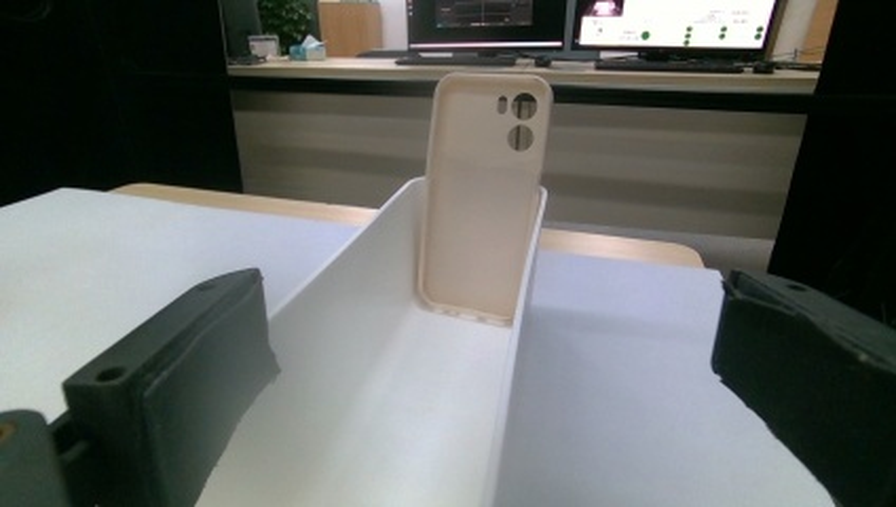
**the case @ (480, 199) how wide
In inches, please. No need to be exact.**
It's about 3in across.

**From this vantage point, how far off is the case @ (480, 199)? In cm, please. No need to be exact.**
Maybe 33cm.

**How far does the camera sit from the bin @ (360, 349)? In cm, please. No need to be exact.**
Roughly 26cm from the viewpoint.

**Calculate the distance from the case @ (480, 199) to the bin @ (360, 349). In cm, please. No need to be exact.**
roughly 14cm

